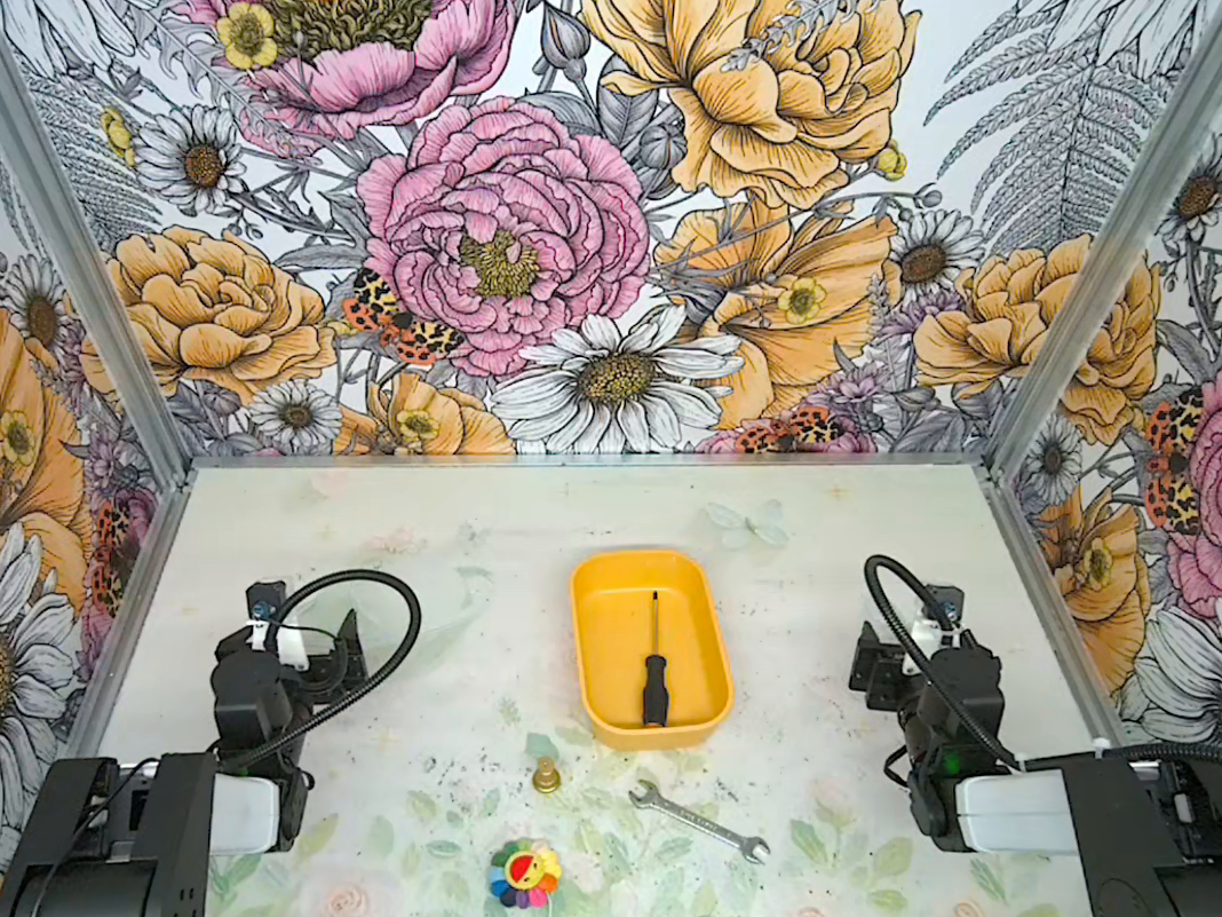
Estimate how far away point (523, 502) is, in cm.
120.9
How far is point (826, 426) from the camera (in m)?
1.247
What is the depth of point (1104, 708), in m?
1.046
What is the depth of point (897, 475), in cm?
124.2
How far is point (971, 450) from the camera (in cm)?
127.9
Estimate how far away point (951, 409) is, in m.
1.220
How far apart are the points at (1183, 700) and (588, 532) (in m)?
0.695
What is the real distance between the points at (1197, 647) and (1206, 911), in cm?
57.0
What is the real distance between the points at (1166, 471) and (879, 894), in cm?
56.0
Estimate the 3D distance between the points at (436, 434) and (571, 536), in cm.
26.0
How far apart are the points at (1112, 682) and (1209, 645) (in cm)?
16.6
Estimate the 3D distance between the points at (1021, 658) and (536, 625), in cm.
58.7
